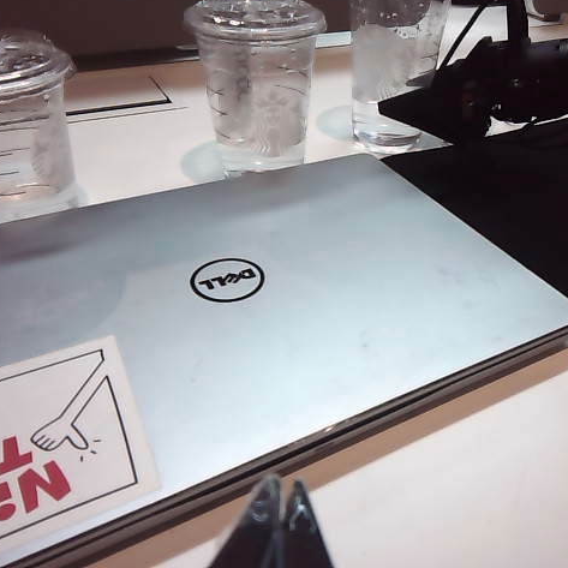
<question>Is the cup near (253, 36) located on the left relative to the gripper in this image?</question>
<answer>yes</answer>
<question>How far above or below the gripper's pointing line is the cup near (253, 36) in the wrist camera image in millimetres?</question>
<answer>up 47 mm</answer>
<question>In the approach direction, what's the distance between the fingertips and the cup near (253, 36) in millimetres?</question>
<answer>316 mm</answer>
